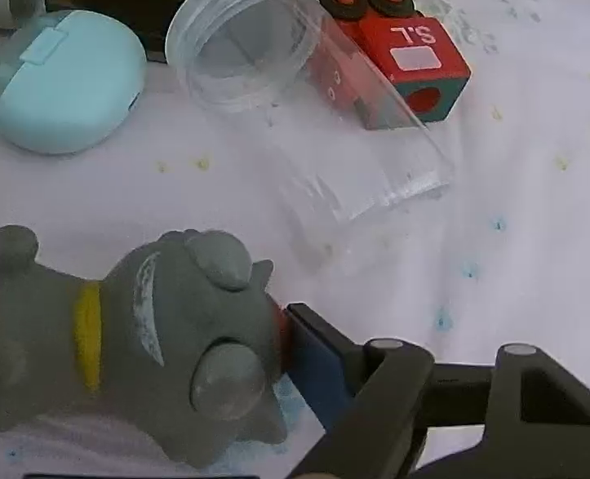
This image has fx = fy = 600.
Along the camera's viewing axis, the spot at 28,450 is 0.135 m out.
The 3D distance between the spot at 163,310 and the spot at 66,44 comes to 0.111 m.
The distance between the lens and the spot at 14,392 is 0.105 m.
Comparing the spot at 163,310 and the spot at 300,95, the smaller distance from the camera belongs to the spot at 163,310.
